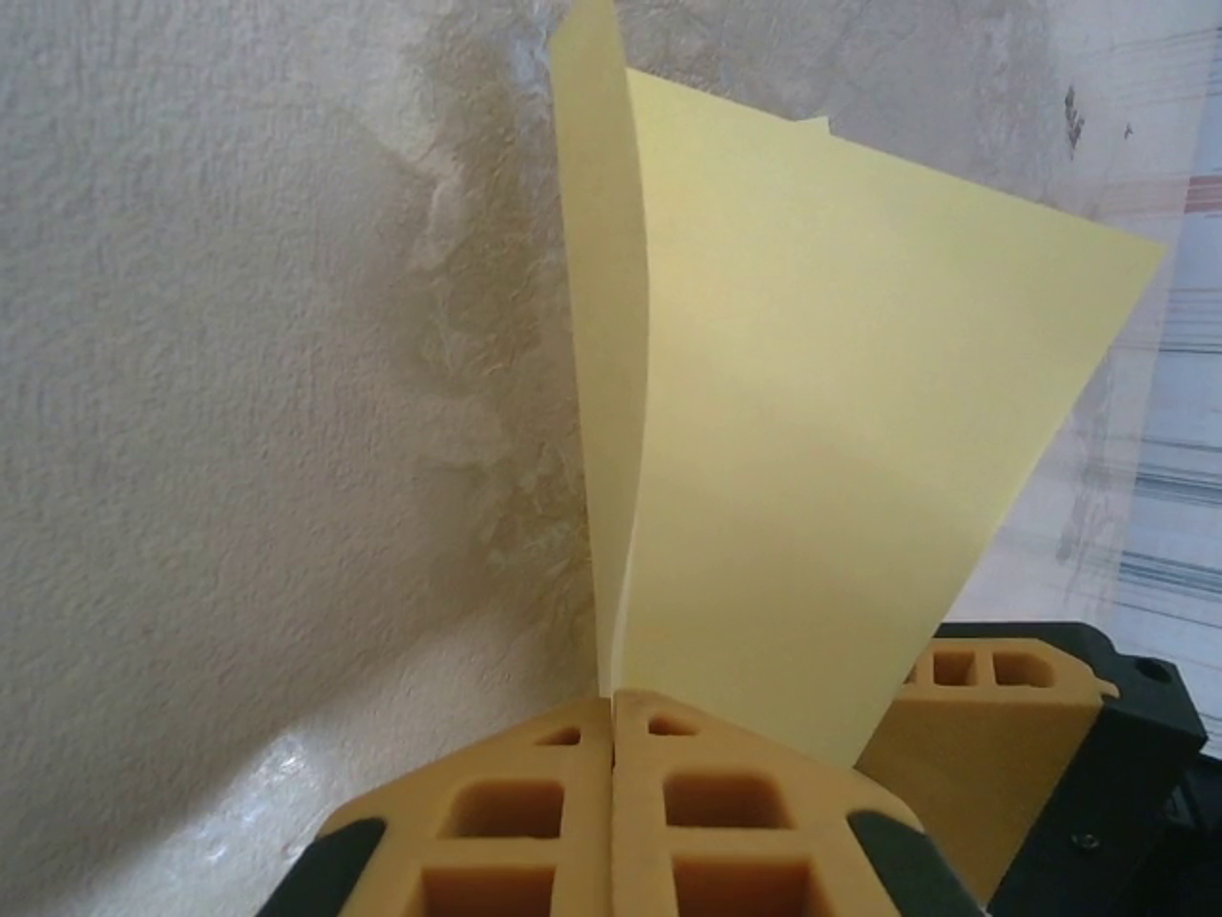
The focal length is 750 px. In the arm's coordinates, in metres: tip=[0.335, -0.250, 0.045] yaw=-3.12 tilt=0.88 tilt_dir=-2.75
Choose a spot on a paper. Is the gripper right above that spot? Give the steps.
Paper: at (833, 363)
Going straight down, the gripper lands at: (471, 659)
Error right in the image ≈ 0.045 m
Error up in the image ≈ 0.044 m
Image right, in the arm's axes = (cos(yaw), sin(yaw)) = (cos(-3.12), sin(-3.12)) = (-1.000, -0.022)
Image up, in the arm's axes = (-sin(yaw), cos(yaw)) = (0.022, -1.000)
Move = error right × image right + error up × image up = 0.045 × (-1.000, -0.022) + 0.044 × (0.022, -1.000) = (-0.044, -0.045) m
New position = tip + move = (0.335, -0.250) + (-0.044, -0.045) = (0.291, -0.295) m
Length of the move = √((-0.044)² + (-0.045)²) = 0.063 m
Lined up (within 0.02 m)? 0.063 ≥ 0.02, so no
